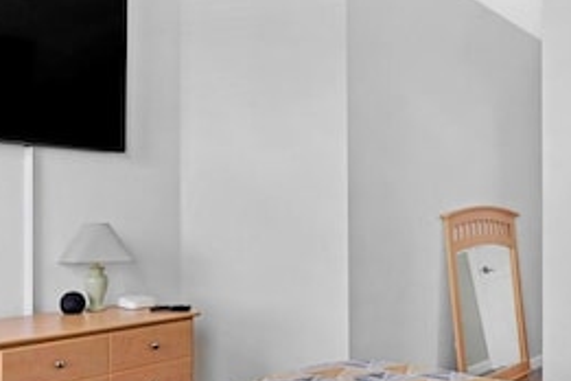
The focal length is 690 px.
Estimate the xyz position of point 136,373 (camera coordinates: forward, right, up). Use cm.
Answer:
(282, -60, -75)

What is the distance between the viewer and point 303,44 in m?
3.78

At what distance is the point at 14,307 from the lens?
301 centimetres

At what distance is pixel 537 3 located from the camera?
4890 mm

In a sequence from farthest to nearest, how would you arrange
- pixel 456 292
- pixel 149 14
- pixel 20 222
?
1. pixel 456 292
2. pixel 149 14
3. pixel 20 222

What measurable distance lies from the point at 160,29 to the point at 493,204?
2835 mm

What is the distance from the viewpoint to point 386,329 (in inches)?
157

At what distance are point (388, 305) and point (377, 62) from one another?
4.67 feet

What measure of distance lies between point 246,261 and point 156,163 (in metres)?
0.70

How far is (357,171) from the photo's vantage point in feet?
12.5

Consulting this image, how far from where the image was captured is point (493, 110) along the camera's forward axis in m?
5.21

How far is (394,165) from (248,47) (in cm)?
112

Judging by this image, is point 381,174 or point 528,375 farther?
point 528,375

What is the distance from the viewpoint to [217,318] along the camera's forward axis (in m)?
3.75

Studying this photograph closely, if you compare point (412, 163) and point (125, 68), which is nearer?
point (125, 68)

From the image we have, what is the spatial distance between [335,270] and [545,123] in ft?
4.33

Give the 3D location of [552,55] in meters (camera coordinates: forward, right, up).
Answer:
(3.17, 1.25, 0.63)

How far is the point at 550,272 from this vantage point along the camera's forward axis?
10.3 ft

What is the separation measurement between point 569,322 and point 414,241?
4.49 feet

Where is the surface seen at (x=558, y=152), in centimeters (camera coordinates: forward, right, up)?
(314, 128, 18)

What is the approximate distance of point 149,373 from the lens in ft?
9.43

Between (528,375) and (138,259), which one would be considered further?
(528,375)

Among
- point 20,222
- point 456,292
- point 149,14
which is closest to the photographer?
point 20,222
